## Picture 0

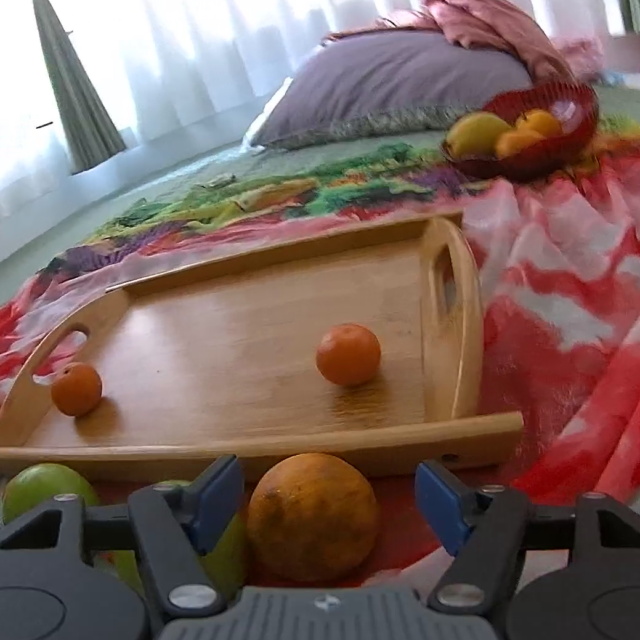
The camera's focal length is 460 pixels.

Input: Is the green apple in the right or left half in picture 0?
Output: Left.
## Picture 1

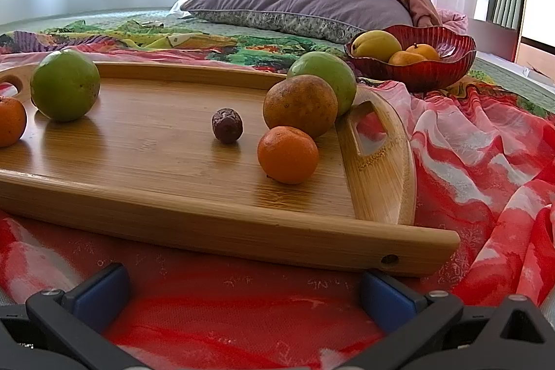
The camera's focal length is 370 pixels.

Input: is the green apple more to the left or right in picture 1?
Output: Left.
